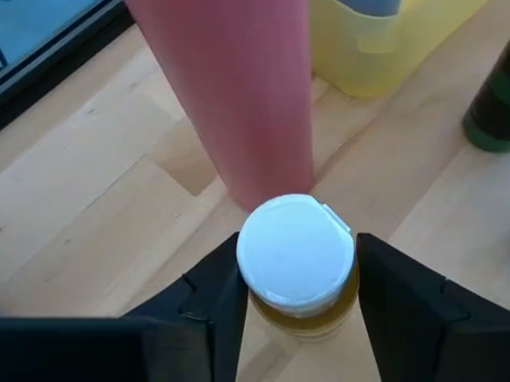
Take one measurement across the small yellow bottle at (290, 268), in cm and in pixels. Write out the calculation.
True span: about 2.5 cm
Endpoints: (241, 274), (354, 261)
Apparent span = sqrt((354 - 241)^2 + (274 - 261)^2) = 114 px
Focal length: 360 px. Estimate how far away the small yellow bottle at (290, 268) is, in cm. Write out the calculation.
Depth = focal length * true span / apparent span = 360 * 2.5 / 114 = 7.9 cm
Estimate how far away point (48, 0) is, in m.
1.613
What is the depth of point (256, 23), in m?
0.090
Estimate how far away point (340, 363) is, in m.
0.155
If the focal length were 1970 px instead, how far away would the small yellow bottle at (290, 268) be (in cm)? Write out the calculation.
Depth = focal length * true span / apparent span = 1970 * 2.5 / 114 = 43.2 cm
